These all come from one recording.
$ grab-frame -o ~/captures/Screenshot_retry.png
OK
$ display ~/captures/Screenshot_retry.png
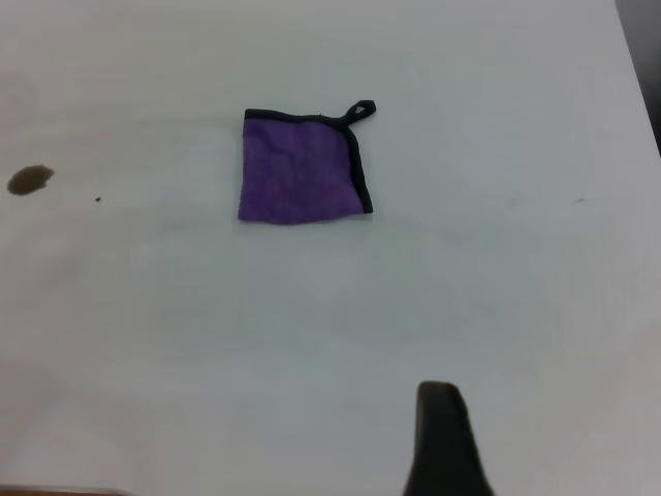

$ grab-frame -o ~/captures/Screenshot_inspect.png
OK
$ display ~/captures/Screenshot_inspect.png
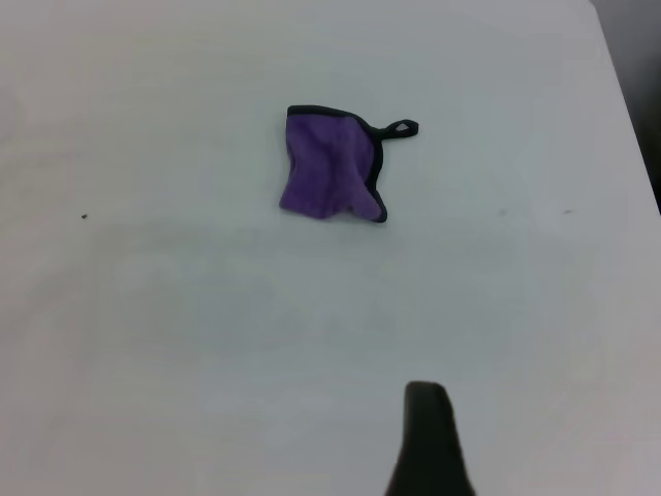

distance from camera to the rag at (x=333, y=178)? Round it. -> I'd say 57 cm.
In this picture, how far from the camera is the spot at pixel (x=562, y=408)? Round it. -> Its depth is about 48 cm.
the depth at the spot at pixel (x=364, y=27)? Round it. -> 68 cm, roughly.
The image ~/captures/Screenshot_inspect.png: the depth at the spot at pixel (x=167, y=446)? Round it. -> Estimated at 46 cm.
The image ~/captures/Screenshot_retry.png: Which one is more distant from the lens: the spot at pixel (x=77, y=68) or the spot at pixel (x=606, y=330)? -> The farther one is the spot at pixel (x=77, y=68).
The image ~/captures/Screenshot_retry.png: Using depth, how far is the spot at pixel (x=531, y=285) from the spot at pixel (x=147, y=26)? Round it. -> Just about 47 cm.
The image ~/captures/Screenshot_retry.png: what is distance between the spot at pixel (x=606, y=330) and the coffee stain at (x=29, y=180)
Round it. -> About 51 cm, straight-line.
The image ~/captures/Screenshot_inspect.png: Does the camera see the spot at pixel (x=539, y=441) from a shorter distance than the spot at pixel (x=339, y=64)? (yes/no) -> Yes.
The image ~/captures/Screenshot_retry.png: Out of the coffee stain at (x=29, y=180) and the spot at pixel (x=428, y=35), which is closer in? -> Looks like the coffee stain at (x=29, y=180).
